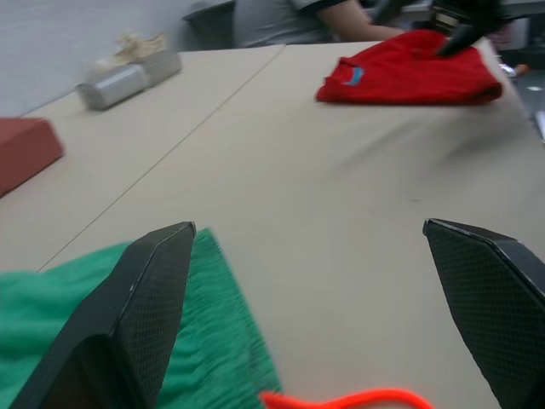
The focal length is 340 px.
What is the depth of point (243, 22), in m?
0.990
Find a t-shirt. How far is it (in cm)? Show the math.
Pixel: (264, 21)
Endpoints: (234, 23), (324, 23)
Span in pixels = 324 - 234 = 90 px
Actual span ≈ 26.8 cm
Distance from the camera = focal length * actual span / span in pixels = 340 * 26.8 / 90 = 101.2 cm
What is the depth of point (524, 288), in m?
0.063
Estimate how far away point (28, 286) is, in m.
0.224
